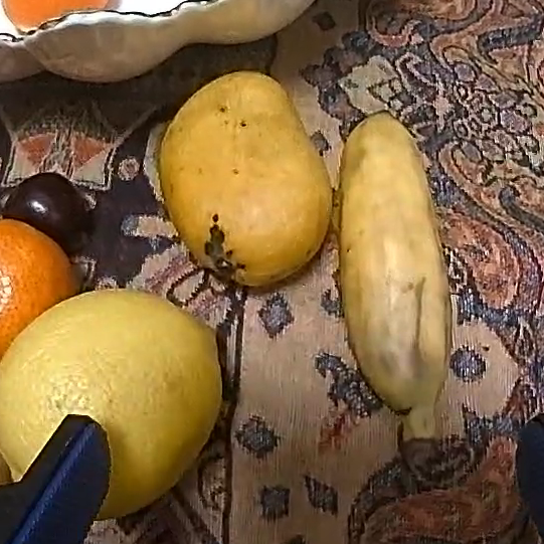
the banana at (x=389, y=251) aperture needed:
29 mm.
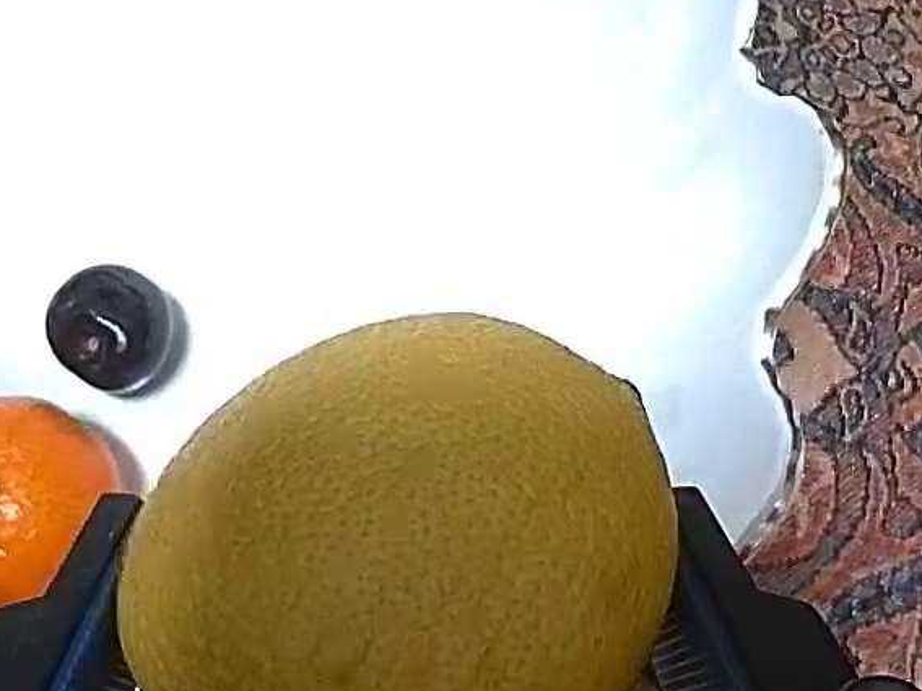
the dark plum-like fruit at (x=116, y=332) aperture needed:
30 mm.
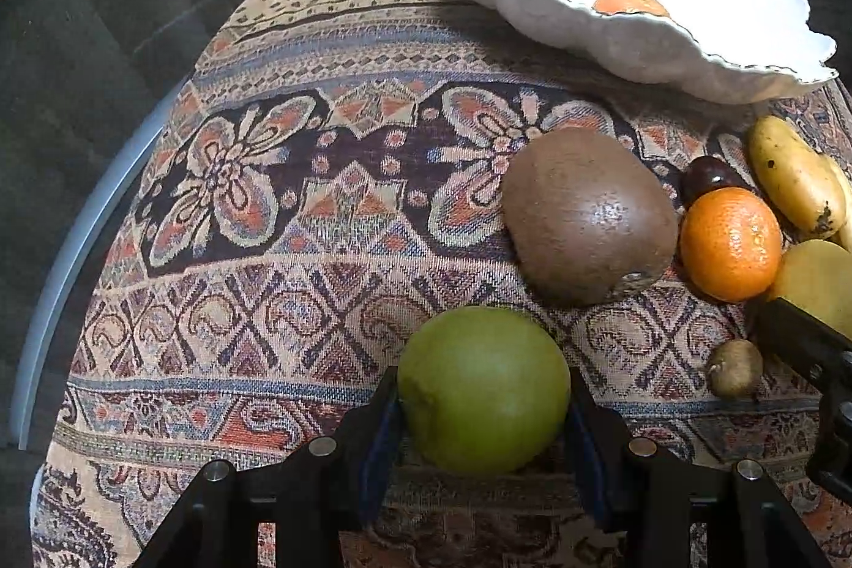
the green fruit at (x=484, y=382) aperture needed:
44 mm.
